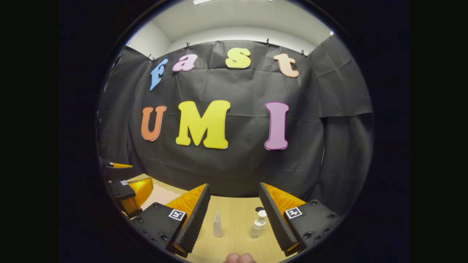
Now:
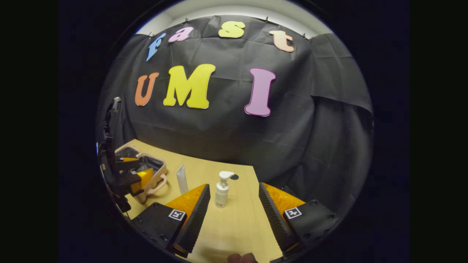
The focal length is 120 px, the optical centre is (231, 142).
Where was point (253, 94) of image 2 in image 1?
[271, 129]
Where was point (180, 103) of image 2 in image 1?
[196, 143]
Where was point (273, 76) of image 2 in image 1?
[287, 108]
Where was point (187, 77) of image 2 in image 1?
[200, 115]
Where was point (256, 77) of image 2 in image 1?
[272, 112]
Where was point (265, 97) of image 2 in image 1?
[282, 130]
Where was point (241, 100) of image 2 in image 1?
[260, 137]
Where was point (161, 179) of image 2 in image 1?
hidden
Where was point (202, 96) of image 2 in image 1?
[220, 136]
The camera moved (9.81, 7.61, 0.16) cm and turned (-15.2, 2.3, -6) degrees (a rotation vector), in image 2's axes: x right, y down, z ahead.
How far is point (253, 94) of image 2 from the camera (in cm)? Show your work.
Match in image 1: (271, 129)
Lens distortion: too large to triangulate
Depth ≈ 68.3 cm
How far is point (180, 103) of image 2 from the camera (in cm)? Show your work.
Match in image 1: (196, 143)
Lens distortion: too large to triangulate
Depth ≈ 72.9 cm
